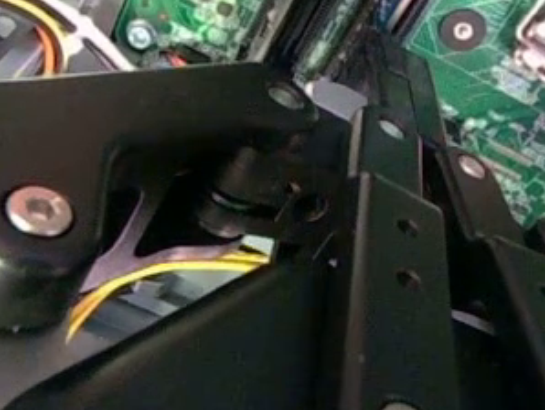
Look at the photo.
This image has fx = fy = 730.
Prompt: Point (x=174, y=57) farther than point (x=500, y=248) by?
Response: 3.8 inches

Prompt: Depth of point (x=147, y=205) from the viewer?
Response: 4.2 inches

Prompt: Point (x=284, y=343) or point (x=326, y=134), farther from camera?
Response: point (x=326, y=134)

